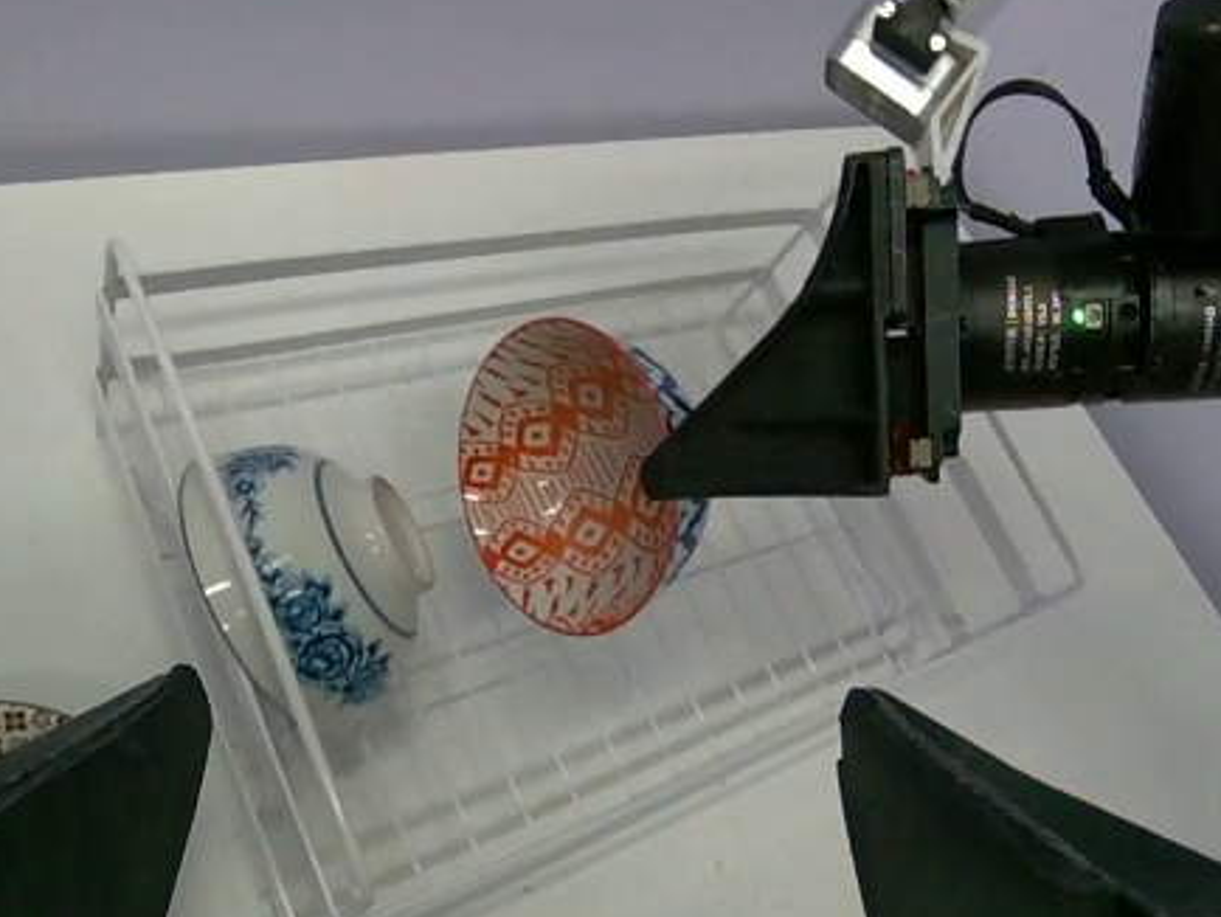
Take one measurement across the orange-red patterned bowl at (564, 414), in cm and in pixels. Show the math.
Physical size ~ 11.7 cm
Edges: (551, 318), (581, 634)
Size in pixels = sqrt((581 - 551)**2 + (634 - 318)**2) = 317 px
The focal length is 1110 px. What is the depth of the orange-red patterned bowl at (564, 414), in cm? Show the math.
Depth = focal length * physical size / size in pixels = 1110 * 11.7 / 317 = 41.0 cm
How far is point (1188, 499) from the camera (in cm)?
84.4
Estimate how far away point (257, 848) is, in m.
0.46
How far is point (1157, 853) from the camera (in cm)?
8.8
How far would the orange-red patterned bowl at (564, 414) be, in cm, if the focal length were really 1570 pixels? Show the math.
Depth = focal length * physical size / size in pixels = 1570 * 11.7 / 317 = 57.9 cm
